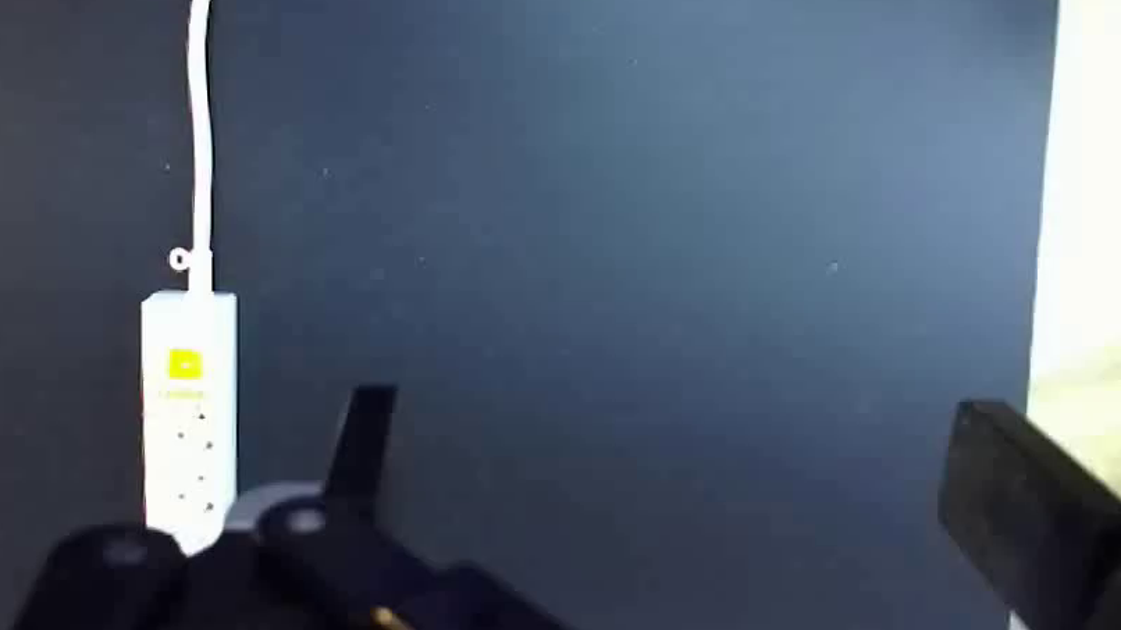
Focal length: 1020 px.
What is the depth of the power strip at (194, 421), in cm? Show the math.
Physical size ≈ 6.0 cm
Endpoints: (144, 422), (236, 421)
Apparent size = √((236 - 144)² + (422 - 421)²) = 92 px
Depth = focal length × physical size / apparent size = 1020 × 6.0 / 92 = 66.5 cm
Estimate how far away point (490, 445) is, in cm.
68.5
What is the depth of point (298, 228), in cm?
65.1
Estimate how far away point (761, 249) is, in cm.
65.8
